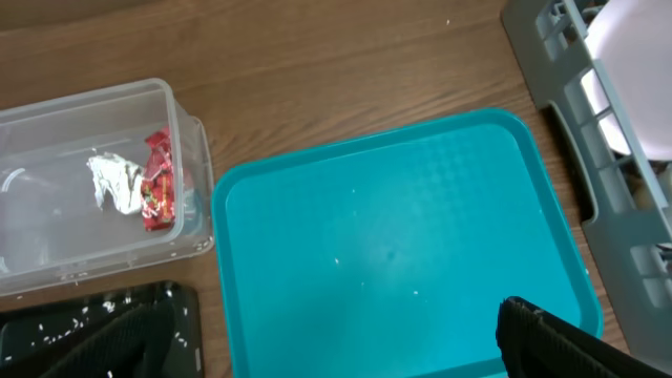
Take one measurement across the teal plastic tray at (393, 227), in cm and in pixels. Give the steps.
Physical size ≈ 40.9 cm
Edge pixels: (224, 299), (567, 226)
Size in pixels = √((567 − 224)² + (299 − 226)²) = 351 px
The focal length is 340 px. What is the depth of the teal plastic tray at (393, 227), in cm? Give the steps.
Distance = focal length × physical size / size in pixels = 340 × 40.9 / 351 = 39.6 cm
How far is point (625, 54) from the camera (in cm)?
37.3
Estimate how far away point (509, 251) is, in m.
0.402
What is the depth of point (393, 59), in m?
0.479
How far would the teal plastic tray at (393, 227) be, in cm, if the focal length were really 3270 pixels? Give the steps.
Distance = focal length × physical size / size in pixels = 3270 × 40.9 / 351 = 381.0 cm
